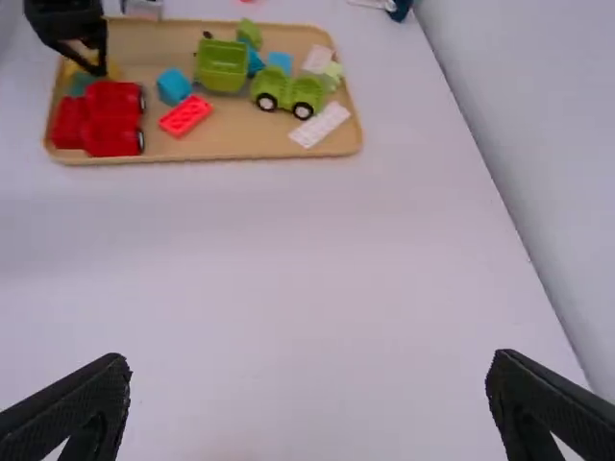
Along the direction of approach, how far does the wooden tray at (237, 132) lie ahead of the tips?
41.5 centimetres
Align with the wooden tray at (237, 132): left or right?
Left
